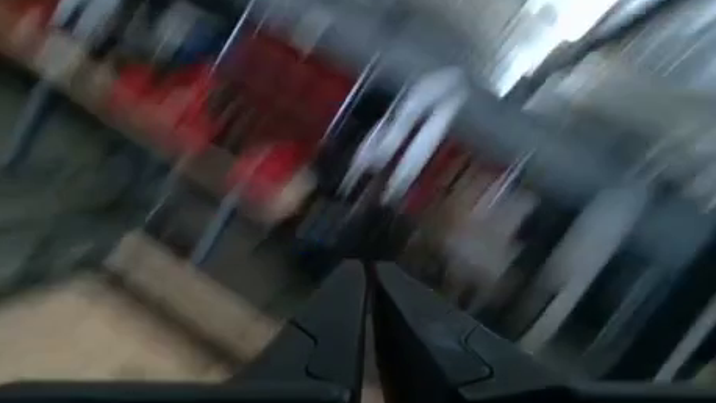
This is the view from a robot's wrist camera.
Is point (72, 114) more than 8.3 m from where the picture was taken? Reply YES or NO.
NO

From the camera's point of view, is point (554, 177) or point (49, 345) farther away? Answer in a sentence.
Comparing point (554, 177) and point (49, 345), the more distant object is point (554, 177).

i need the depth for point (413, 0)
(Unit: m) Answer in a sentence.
Measured from the camera, point (413, 0) is 3.32 m away.

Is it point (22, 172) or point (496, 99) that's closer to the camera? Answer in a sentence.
Measured from the camera, the closer of point (22, 172) and point (496, 99) is point (22, 172).

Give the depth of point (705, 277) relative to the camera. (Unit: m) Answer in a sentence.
Seen from the camera, point (705, 277) lies at a depth of 0.68 m.

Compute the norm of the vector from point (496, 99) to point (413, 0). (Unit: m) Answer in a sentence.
Point (496, 99) and point (413, 0) are 0.84 m apart.

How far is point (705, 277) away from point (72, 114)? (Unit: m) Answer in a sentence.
The distance from point (705, 277) to point (72, 114) is 4.42 m.

